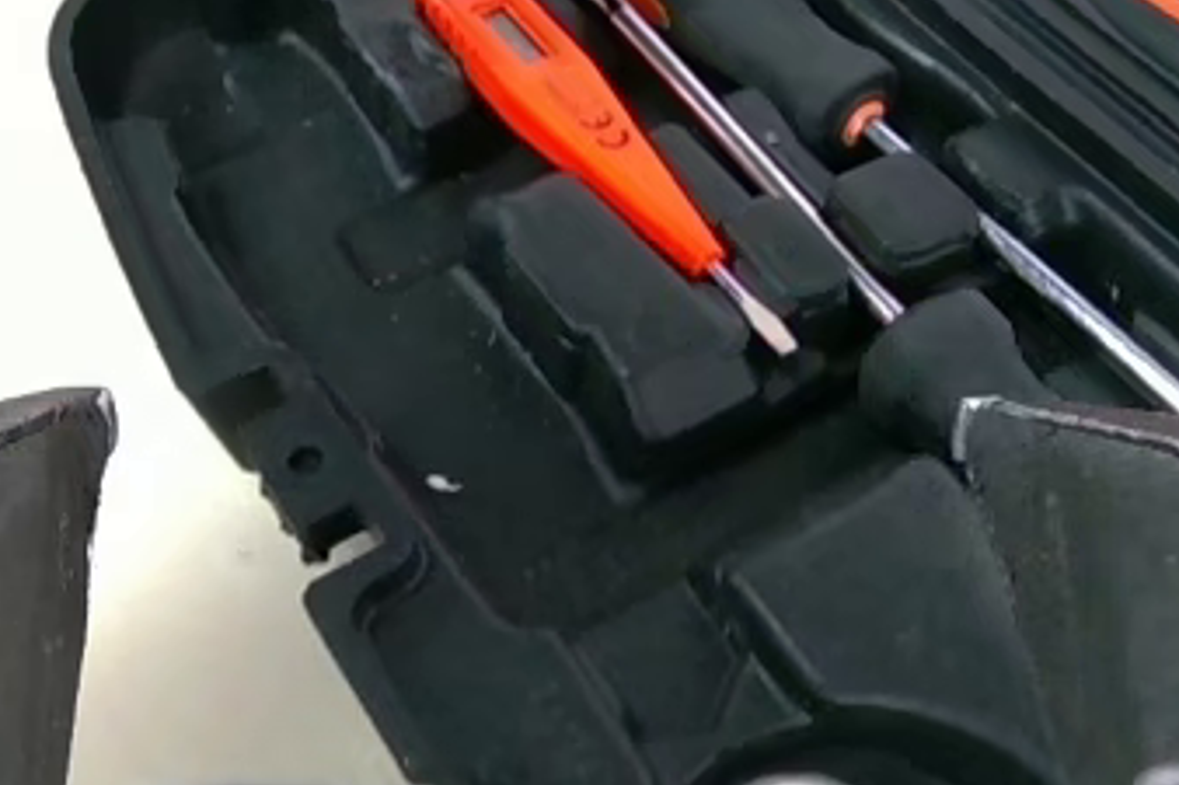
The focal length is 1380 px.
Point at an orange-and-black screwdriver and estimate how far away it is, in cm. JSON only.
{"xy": [538, 78], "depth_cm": 23.4}
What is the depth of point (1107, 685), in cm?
8.3
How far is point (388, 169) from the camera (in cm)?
25.1
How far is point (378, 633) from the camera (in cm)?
17.7
